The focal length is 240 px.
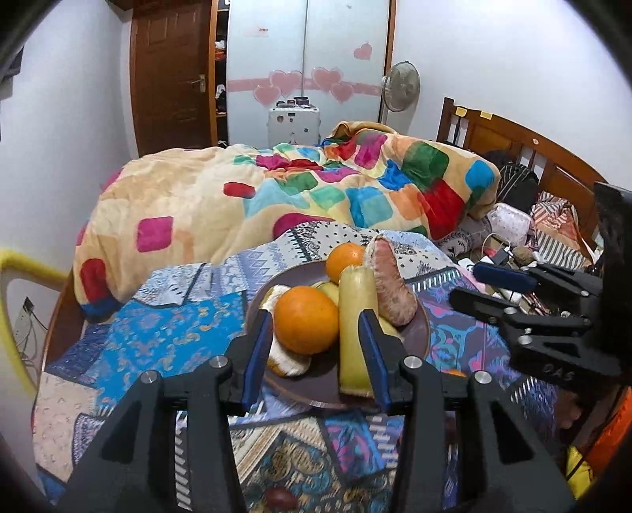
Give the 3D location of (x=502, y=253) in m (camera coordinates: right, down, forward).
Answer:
(0.577, -0.004, 0.593)

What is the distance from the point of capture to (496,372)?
0.196m

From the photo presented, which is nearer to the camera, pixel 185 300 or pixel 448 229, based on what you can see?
pixel 185 300

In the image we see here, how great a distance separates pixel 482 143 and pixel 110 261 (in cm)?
176.2

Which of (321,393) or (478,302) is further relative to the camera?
(321,393)

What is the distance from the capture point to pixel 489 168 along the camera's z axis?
0.522m

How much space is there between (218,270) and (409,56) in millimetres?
2150

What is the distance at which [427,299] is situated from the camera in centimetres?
29.2

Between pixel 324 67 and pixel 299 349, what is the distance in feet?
6.868

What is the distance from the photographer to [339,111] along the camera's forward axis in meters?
1.818

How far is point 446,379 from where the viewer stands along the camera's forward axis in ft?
0.206

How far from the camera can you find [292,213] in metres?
0.455

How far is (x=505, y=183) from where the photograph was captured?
2.672 feet

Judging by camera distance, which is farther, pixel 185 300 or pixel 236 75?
pixel 236 75

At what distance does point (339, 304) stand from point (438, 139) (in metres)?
1.719

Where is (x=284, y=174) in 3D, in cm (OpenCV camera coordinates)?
(-9.9, -24.5, 71.0)

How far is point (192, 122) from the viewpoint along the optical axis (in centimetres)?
191.2

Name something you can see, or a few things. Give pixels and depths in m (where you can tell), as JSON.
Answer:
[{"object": "bulky colourful quilt", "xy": [277, 190], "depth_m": 0.540}, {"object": "pink peeled pomelo segment", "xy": [393, 284], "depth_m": 0.232}, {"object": "dark brown plate", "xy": [316, 403], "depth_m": 0.168}, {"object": "wooden headboard", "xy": [514, 138]}, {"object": "pale yellow-green cane stick", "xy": [358, 328]}]
